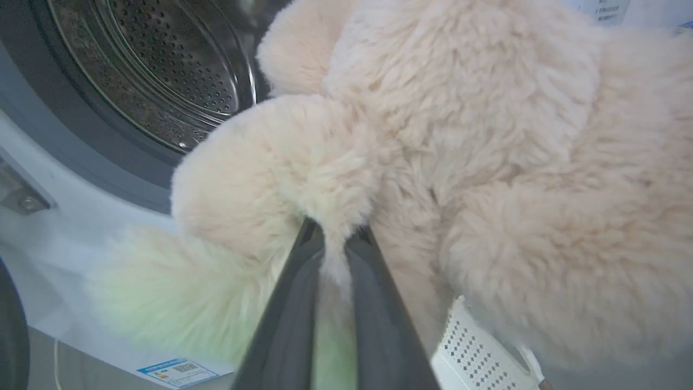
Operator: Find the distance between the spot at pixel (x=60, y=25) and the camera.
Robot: 19.7 centimetres
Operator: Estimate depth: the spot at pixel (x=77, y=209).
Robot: 20.0 centimetres
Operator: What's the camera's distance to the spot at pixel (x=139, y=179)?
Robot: 21.1 centimetres
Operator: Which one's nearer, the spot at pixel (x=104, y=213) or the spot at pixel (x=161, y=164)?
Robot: The spot at pixel (x=104, y=213)
